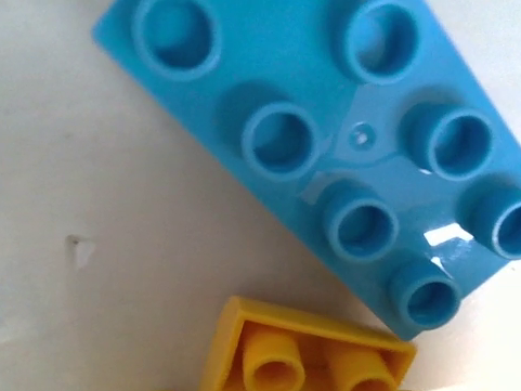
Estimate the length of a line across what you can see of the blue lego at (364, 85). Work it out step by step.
Real span ≈ 3.1 cm
Endpoints: (256, 196), (433, 15)
Apparent span = √((433 − 256)² + (196 − 15)²) = 253 px
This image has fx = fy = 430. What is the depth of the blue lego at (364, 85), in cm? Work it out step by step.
Distance from the camera = focal length × real span ÷ apparent span = 430 × 3.1 ÷ 253 = 5.3 cm
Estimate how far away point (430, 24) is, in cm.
5.1
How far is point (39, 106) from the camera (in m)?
0.067
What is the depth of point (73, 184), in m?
0.073
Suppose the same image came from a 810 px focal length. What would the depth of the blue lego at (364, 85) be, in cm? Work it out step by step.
Distance from the camera = focal length × real span ÷ apparent span = 810 × 3.1 ÷ 253 = 9.9 cm
